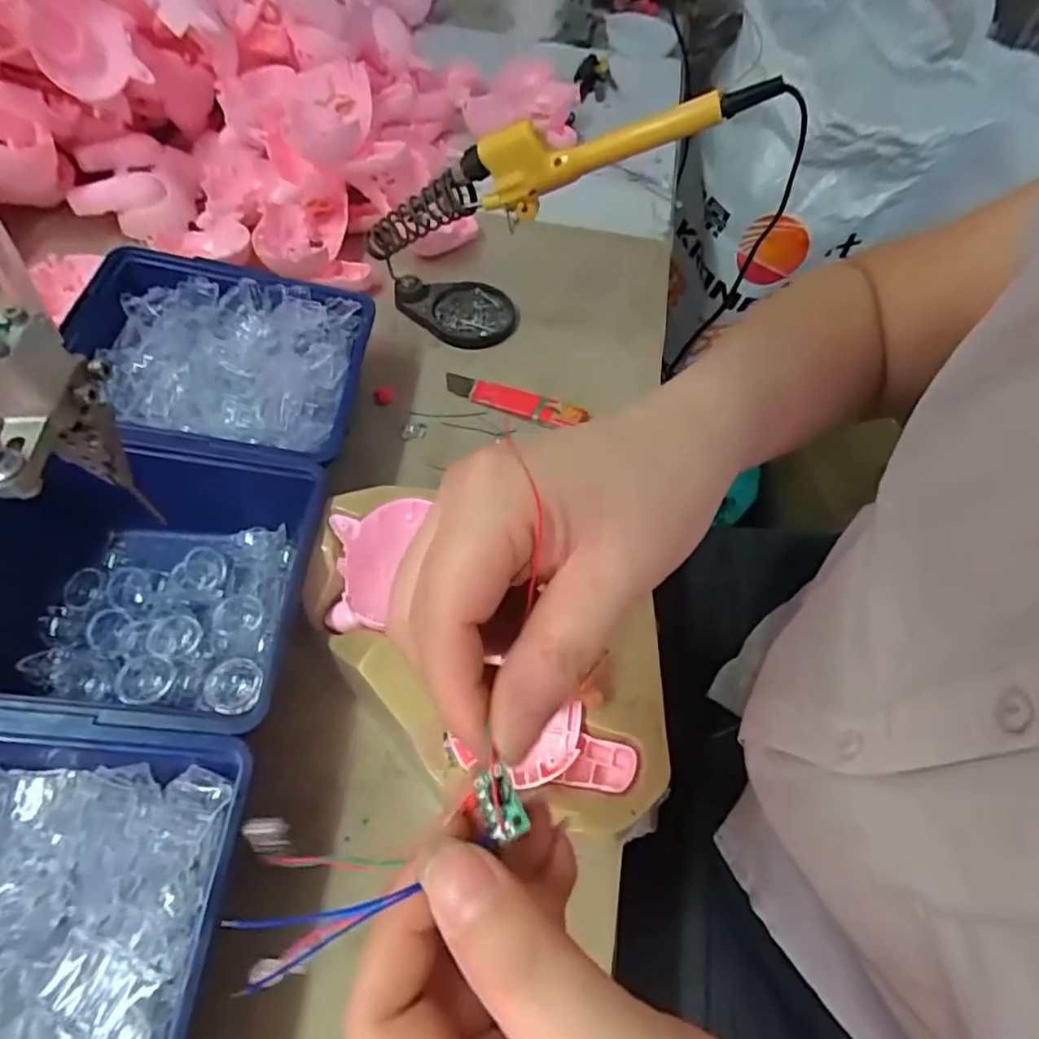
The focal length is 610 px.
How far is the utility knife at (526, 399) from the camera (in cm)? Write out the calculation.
Edge pixels: (446, 379), (587, 421)
Physical span across the view ≈ 10.5 cm
Span in pixels = √((587 − 446)² + (421 − 379)²) = 147 px
Depth = focal length × physical span ÷ span in pixels = 610 × 10.5 ÷ 147 = 43.6 cm
